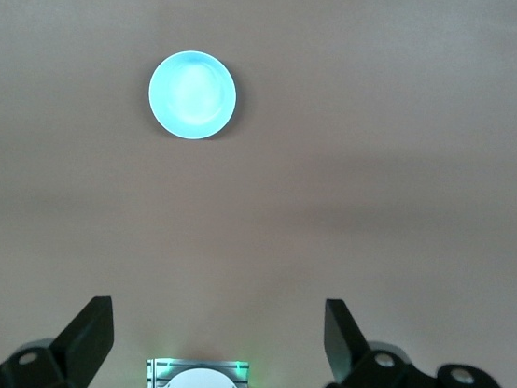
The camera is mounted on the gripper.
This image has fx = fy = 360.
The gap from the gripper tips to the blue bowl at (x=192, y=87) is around 42 centimeters.
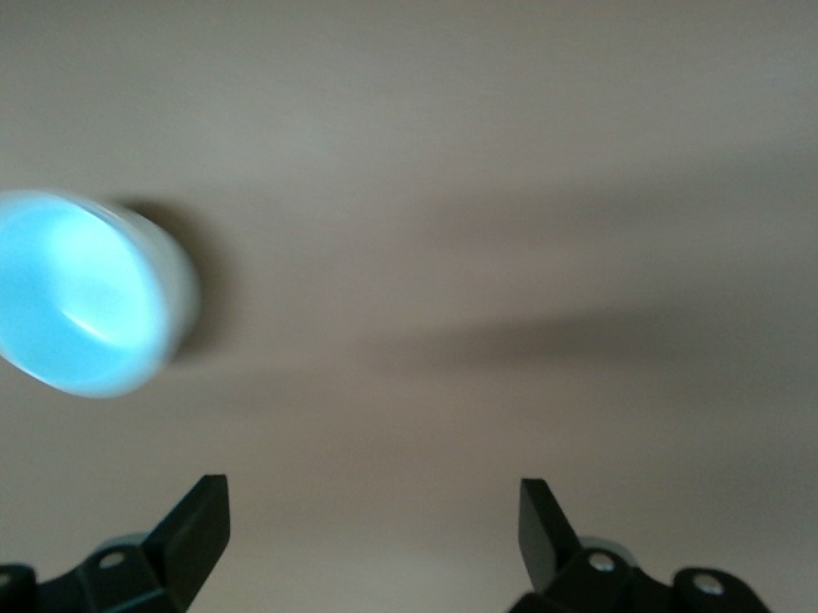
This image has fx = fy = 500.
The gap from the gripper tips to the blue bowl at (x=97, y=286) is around 27 centimeters.
